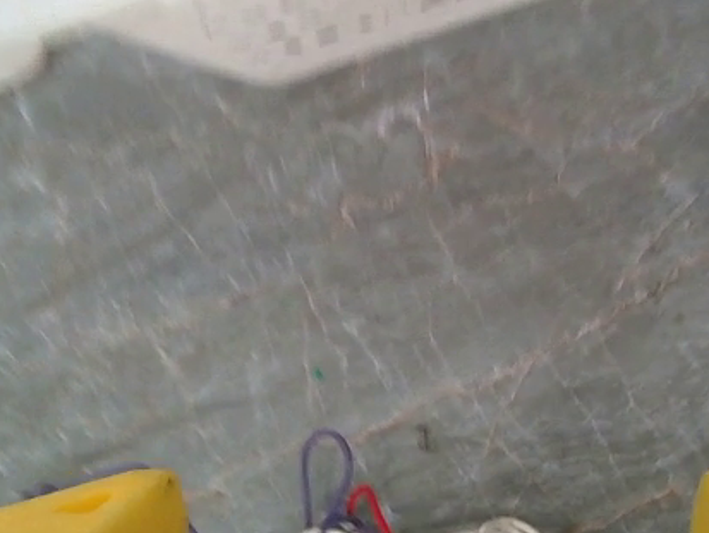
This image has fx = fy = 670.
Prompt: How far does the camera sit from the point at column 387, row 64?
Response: 22.4 centimetres or so.

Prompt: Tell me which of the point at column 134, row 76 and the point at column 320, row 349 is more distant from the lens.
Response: The point at column 134, row 76, it's more distant.

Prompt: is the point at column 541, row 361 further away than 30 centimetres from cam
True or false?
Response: false

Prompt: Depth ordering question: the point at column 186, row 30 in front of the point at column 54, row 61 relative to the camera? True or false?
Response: true

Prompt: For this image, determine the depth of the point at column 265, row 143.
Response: The camera is 23.3 centimetres from the point at column 265, row 143.

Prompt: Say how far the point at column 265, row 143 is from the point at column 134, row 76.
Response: approx 6.3 centimetres

